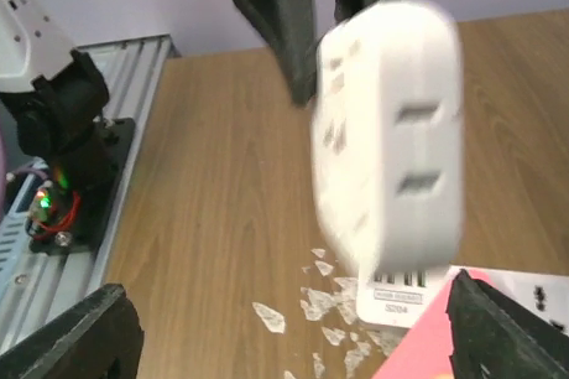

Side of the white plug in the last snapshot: right.
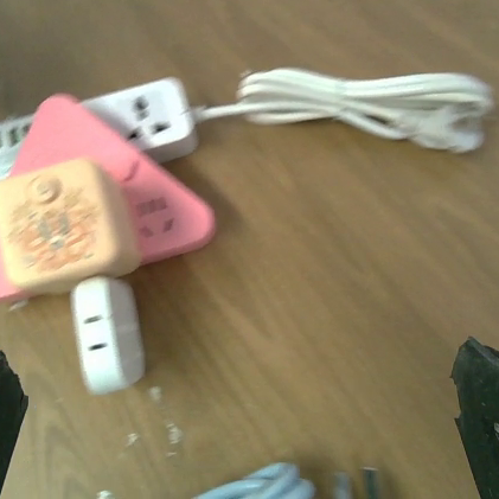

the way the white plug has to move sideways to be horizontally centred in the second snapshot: right.
